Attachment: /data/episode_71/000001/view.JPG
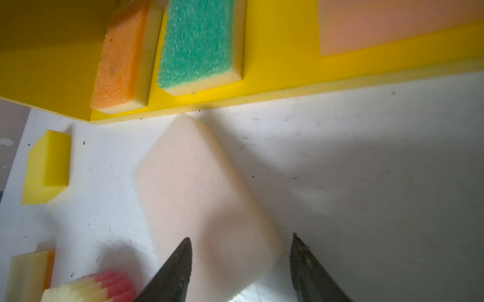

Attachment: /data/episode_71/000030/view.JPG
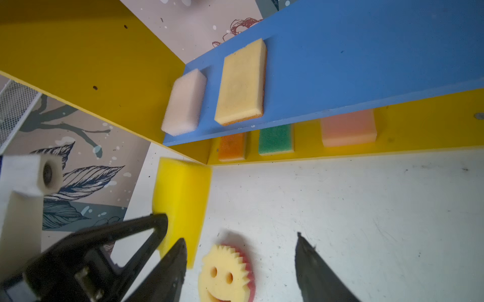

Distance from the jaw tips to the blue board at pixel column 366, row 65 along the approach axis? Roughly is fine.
127 millimetres.
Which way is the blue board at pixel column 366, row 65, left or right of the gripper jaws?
Right.
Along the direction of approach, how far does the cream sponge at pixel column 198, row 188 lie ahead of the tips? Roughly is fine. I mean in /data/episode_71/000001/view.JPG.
26 millimetres.
